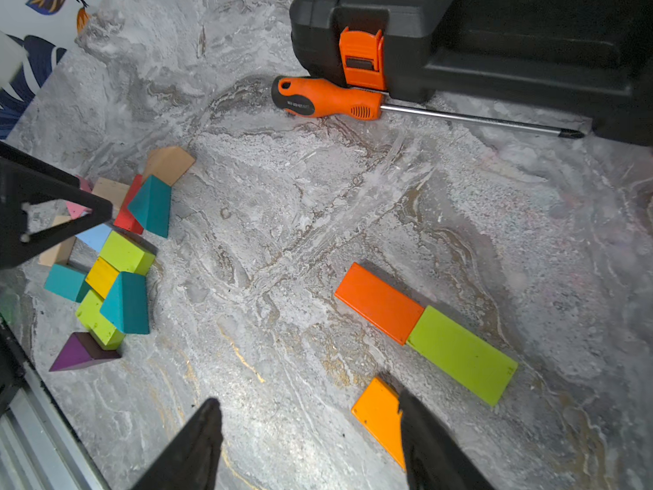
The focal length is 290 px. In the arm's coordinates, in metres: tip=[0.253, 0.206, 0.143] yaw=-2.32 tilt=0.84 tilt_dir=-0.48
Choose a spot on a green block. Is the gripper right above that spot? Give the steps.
Green block: pixel (472, 362)
Going straight down, the gripper lands at: (366, 383)
Error right in the image ≈ 0.071 m
Error up in the image ≈ 0.015 m
Image right, in the arm's axes = (cos(yaw), sin(yaw)) = (cos(-2.32), sin(-2.32)) = (-0.681, -0.732)
Image up, in the arm's axes = (-sin(yaw), cos(yaw)) = (0.732, -0.681)
Move = error right × image right + error up × image up = 0.071 × (-0.681, -0.732) + 0.015 × (0.732, -0.681) = (-0.037, -0.062) m
Goal = tip + move = (0.253, 0.206) + (-0.037, -0.062) = (0.216, 0.144) m
Distance to move = √((-0.037)² + (-0.062)²) = 0.072 m
Lined up (within 0.02 m)? 0.072 ≥ 0.02, so no
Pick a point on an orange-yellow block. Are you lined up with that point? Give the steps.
Orange-yellow block: pixel (376, 411)
Going straight down, the gripper lands at: (366, 383)
Error right in the image ≈ 0.008 m
Error up in the image ≈ -0.014 m
Image right, in the arm's axes = (cos(yaw), sin(yaw)) = (cos(-2.32), sin(-2.32)) = (-0.681, -0.732)
Image up, in the arm's axes = (-sin(yaw), cos(yaw)) = (0.732, -0.681)
Move = error right × image right + error up × image up = 0.008 × (-0.681, -0.732) + (-0.014) × (0.732, -0.681) = (-0.016, 0.004) m
Goal = tip + move = (0.253, 0.206) + (-0.016, 0.004) = (0.237, 0.210) m
Distance to move = √((-0.016)² + 0.004²) = 0.016 m
Lined up (within 0.02 m)? 0.016 < 0.02, so yes
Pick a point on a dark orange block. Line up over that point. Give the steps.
Dark orange block: pixel (391, 311)
Going straight down, the gripper lands at: (366, 383)
Error right in the image ≈ 0.023 m
Error up in the image ≈ 0.046 m
Image right, in the arm's axes = (cos(yaw), sin(yaw)) = (cos(-2.32), sin(-2.32)) = (-0.681, -0.732)
Image up, in the arm's axes = (-sin(yaw), cos(yaw)) = (0.732, -0.681)
Move = error right × image right + error up × image up = 0.023 × (-0.681, -0.732) + 0.046 × (0.732, -0.681) = (0.018, -0.048) m
Goal = tip + move = (0.253, 0.206) + (0.018, -0.048) = (0.271, 0.158) m
Distance to move = √(0.018² + (-0.048)²) = 0.051 m
Lined up to begin with (within 0.02 m)? 0.051 ≥ 0.02, so no
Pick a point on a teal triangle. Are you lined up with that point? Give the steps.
Teal triangle: pixel (126, 302)
Going straight down, the gripper lands at: (366, 383)
Error right in the image ≈ -0.221 m
Error up in the image ≈ 0.062 m
Image right, in the arm's axes = (cos(yaw), sin(yaw)) = (cos(-2.32), sin(-2.32)) = (-0.681, -0.732)
Image up, in the arm's axes = (-sin(yaw), cos(yaw)) = (0.732, -0.681)
Move = error right × image right + error up × image up = -0.221 × (-0.681, -0.732) + 0.062 × (0.732, -0.681) = (0.196, 0.120) m
Goal = tip + move = (0.253, 0.206) + (0.196, 0.120) = (0.449, 0.326) m
Distance to move = √(0.196² + 0.120²) = 0.230 m
Lined up (within 0.02 m)? 0.230 ≥ 0.02, so no
